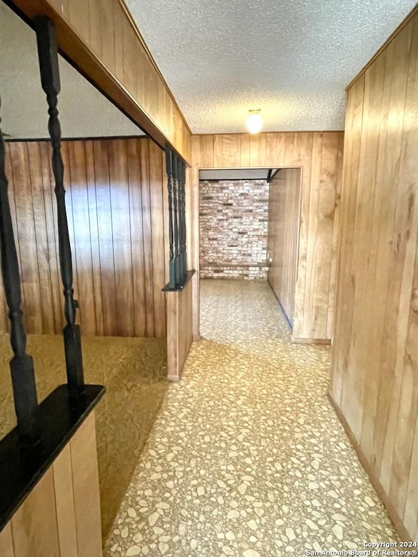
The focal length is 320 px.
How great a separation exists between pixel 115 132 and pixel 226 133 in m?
1.16

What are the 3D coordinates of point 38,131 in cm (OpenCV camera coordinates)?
(-175, -151, 324)

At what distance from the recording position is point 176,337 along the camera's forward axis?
275cm

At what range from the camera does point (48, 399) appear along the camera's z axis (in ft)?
3.49

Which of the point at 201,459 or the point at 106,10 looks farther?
the point at 201,459

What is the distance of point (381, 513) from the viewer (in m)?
1.56

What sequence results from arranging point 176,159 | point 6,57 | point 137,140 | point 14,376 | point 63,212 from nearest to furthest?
point 14,376 → point 63,212 → point 6,57 → point 176,159 → point 137,140

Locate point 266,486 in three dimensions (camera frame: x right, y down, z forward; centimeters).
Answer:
(31, 113, 172)

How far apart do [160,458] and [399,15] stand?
8.54 ft

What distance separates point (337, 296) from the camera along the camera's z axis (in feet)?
7.93

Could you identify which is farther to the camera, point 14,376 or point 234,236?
point 234,236

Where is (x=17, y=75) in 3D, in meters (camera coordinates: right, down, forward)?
(-1.19, -1.27, 1.97)

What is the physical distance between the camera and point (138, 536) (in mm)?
1447

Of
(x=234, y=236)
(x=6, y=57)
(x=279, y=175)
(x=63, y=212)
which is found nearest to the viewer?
(x=63, y=212)

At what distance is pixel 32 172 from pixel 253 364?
3263 millimetres

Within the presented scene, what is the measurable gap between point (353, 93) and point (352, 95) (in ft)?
0.06

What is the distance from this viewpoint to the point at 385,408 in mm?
1606

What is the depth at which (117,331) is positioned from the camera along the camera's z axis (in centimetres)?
383

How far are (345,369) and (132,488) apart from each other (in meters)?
1.53

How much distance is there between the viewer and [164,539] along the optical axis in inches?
56.4

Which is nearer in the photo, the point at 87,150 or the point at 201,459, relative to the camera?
the point at 201,459

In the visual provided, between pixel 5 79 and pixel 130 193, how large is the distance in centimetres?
162

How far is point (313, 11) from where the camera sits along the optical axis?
1395mm
